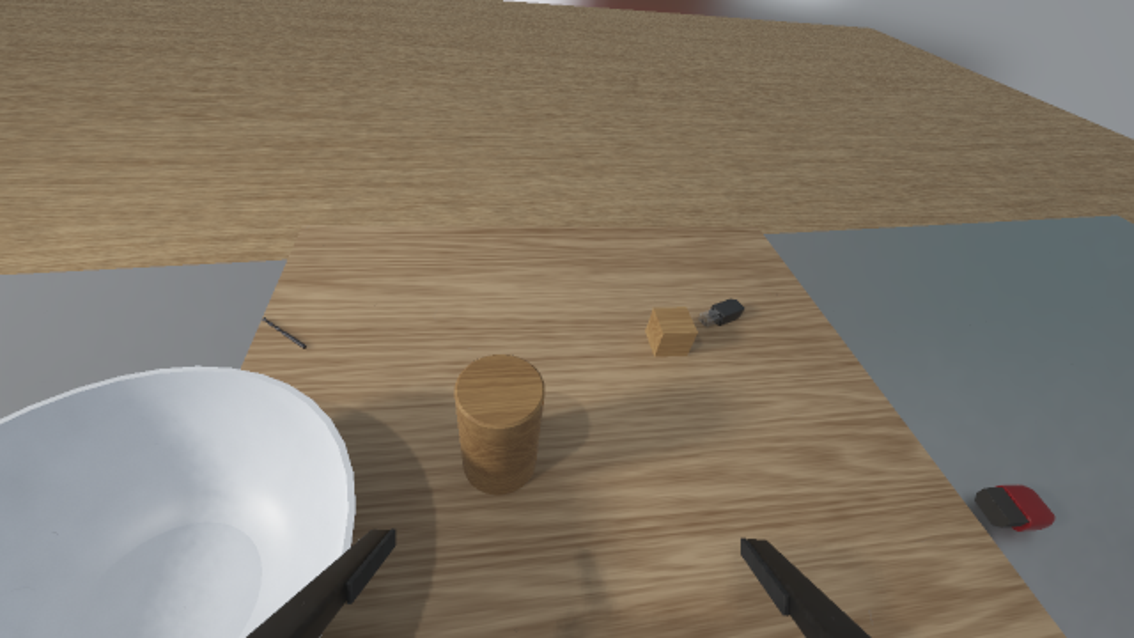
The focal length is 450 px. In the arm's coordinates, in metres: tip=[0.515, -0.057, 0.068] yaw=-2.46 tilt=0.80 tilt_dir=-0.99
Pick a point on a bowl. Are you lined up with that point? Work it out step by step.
Bowl: at (167, 505)
Spot straight below the gripper: below the image
Error right in the image ≈ -0.201 m
Error up in the image ≈ 0.057 m
Image right, in the arm's axes = (cos(yaw), sin(yaw)) = (cos(-2.46), sin(-2.46)) = (-0.777, -0.630)
Image up, in the arm's axes = (-sin(yaw), cos(yaw)) = (0.630, -0.777)
Move = error right · image right + error up · image up = -0.201 · (-0.777, -0.630) + 0.057 · (0.630, -0.777) = (0.192, 0.082) m
Target = tip + move = (0.515, -0.057) + (0.192, 0.082) = (0.707, 0.025) m
Distance to move = √(0.192² + 0.082²) = 0.209 m
Lined up (within 0.02 m)? 0.209 ≥ 0.02, so no
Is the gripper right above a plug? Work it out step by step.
Plug: at (722, 312)
Spot straight below the gripper: below the image
Error right in the image ≈ 0.147 m
Error up in the image ≈ 0.243 m
Image right, in the arm's axes = (cos(yaw), sin(yaw)) = (cos(-2.46), sin(-2.46)) = (-0.777, -0.630)
Image up, in the arm's axes = (-sin(yaw), cos(yaw)) = (0.630, -0.777)
Move = error right · image right + error up · image up = 0.147 · (-0.777, -0.630) + 0.243 · (0.630, -0.777) = (0.039, -0.281) m
Target = tip + move = (0.515, -0.057) + (0.039, -0.281) = (0.554, -0.338) m
Distance to move = √(0.039² + (-0.281)²) = 0.284 m
Lined up (within 0.02 m)? 0.284 ≥ 0.02, so no
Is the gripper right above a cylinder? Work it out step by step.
Cylinder: at (498, 422)
Spot straight below the gripper: below the image
Error right in the image ≈ -0.026 m
Error up in the image ≈ 0.079 m
Image right, in the arm's axes = (cos(yaw), sin(yaw)) = (cos(-2.46), sin(-2.46)) = (-0.777, -0.630)
Image up, in the arm's axes = (-sin(yaw), cos(yaw)) = (0.630, -0.777)
Move = error right · image right + error up · image up = -0.026 · (-0.777, -0.630) + 0.079 · (0.630, -0.777) = (0.070, -0.045) m
Target = tip + move = (0.515, -0.057) + (0.070, -0.045) = (0.585, -0.102) m
Distance to move = √(0.070² + (-0.045)²) = 0.083 m
Lined up (within 0.02 m)? 0.083 ≥ 0.02, so no
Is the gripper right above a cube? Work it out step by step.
Cube: at (670, 332)
Spot straight below the gripper: below the image
Error right in the image ≈ 0.091 m
Error up in the image ≈ 0.199 m
Image right, in the arm's axes = (cos(yaw), sin(yaw)) = (cos(-2.46), sin(-2.46)) = (-0.777, -0.630)
Image up, in the arm's axes = (-sin(yaw), cos(yaw)) = (0.630, -0.777)
Move = error right · image right + error up · image up = 0.091 · (-0.777, -0.630) + 0.199 · (0.630, -0.777) = (0.055, -0.212) m
Target = tip + move = (0.515, -0.057) + (0.055, -0.212) = (0.570, -0.269) m
Distance to move = √(0.055² + (-0.212)²) = 0.219 m
Lined up (within 0.02 m)? 0.219 ≥ 0.02, so no
